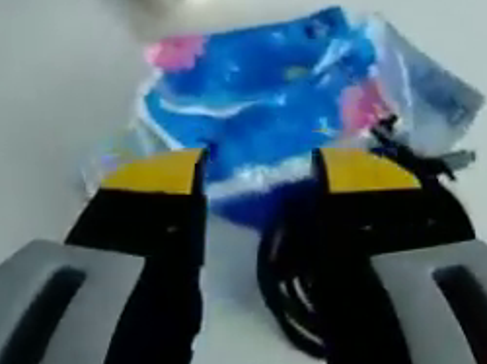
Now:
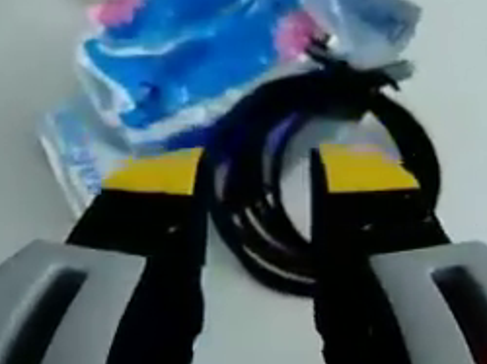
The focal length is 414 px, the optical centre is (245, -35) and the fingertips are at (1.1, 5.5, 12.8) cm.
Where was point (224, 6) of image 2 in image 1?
[291, 68]
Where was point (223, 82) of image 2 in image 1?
[284, 150]
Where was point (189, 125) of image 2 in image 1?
[248, 190]
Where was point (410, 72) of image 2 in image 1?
[466, 162]
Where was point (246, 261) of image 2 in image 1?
[288, 329]
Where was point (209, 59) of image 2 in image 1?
[272, 125]
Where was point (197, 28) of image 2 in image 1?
[267, 94]
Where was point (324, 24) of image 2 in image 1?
[392, 104]
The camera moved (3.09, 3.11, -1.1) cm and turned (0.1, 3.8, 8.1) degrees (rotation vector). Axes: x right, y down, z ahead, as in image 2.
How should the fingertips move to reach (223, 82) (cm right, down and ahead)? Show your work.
Match in image 1: (284, 150)
Lens distortion: too large to triangulate
Depth by eye: about 20.9 cm
Right of the camera: about -1.2 cm
Down from the camera: about 6.1 cm
From the fingertips = (right, down, depth) - fingertips = (-1.2, 6.1, 20.9) - (1.1, 5.5, 12.8) = (-2.3, 0.6, 8.1) cm
Between the fingers? no
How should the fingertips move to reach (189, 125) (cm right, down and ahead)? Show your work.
Match in image 1: (248, 190)
Lens distortion: too large to triangulate
Depth by eye: about 19.2 cm
Right of the camera: about -2.7 cm
Down from the camera: about 7.9 cm
From the fingertips = (right, down, depth) - fingertips = (-2.7, 7.9, 19.2) - (1.1, 5.5, 12.8) = (-3.8, 2.4, 6.4) cm
Between the fingers? no
